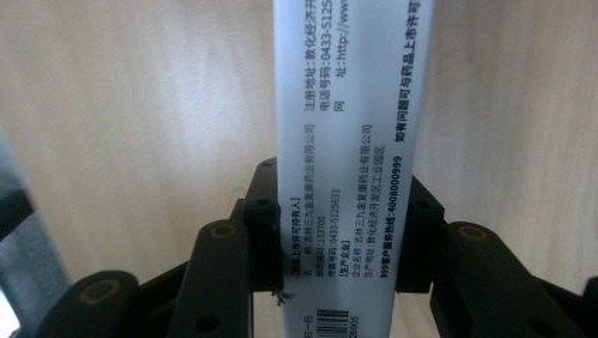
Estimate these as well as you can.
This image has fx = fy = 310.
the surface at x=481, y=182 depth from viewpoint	7.0 inches
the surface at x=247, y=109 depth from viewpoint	6.5 inches
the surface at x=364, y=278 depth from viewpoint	2.9 inches
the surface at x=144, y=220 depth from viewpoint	7.5 inches
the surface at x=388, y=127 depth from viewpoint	2.4 inches
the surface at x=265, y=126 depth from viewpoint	6.6 inches
